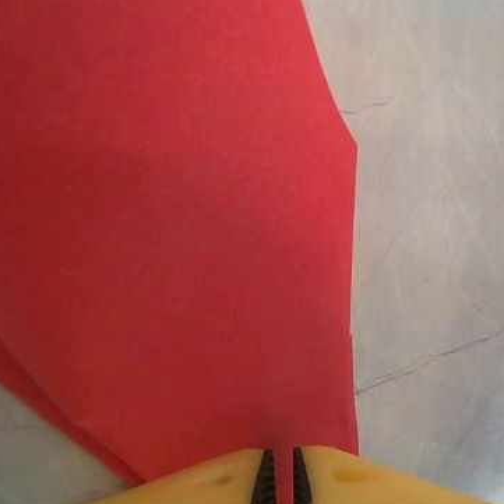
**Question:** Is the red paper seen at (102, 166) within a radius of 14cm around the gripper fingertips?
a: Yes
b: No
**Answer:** a

